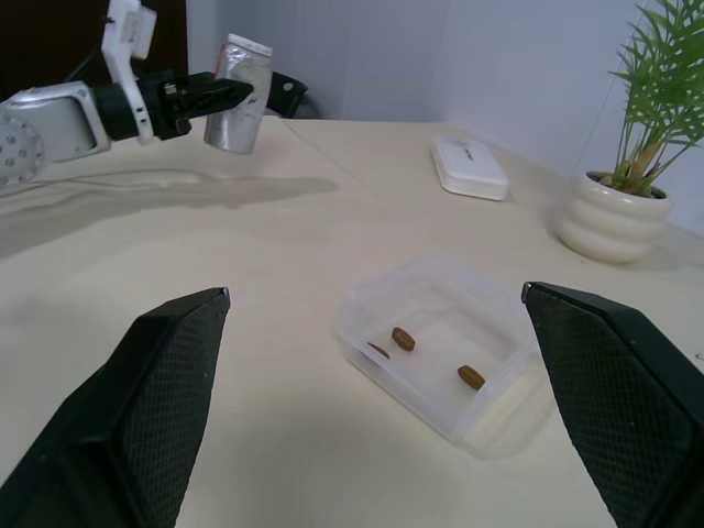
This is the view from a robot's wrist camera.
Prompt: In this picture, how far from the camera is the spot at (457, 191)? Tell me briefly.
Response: In camera coordinates, the spot at (457, 191) has a depth of 57.6 cm.

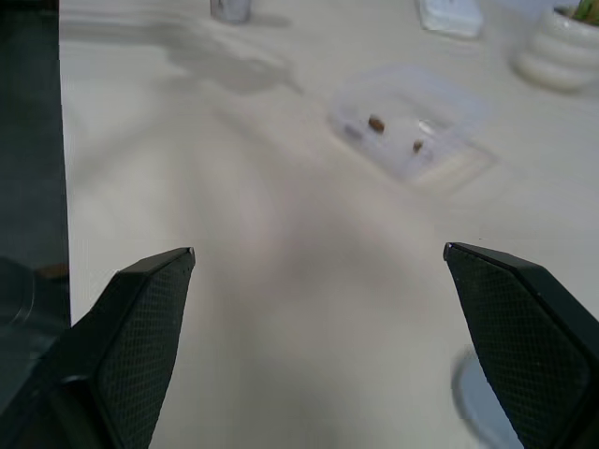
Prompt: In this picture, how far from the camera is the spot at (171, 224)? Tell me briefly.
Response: In camera coordinates, the spot at (171, 224) has a depth of 23.5 cm.

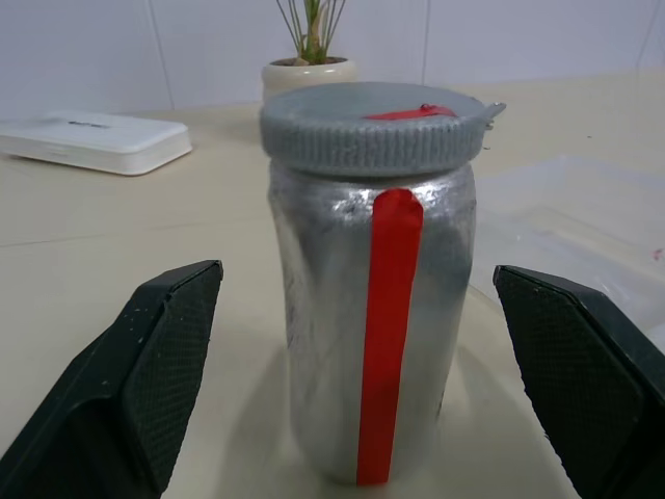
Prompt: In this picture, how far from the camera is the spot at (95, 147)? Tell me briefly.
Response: In camera coordinates, the spot at (95, 147) has a depth of 38.7 cm.

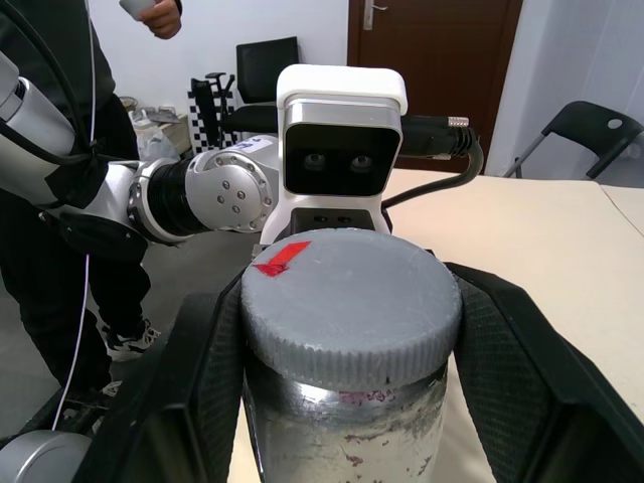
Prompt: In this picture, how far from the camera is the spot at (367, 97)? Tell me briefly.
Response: In camera coordinates, the spot at (367, 97) has a depth of 13.7 cm.

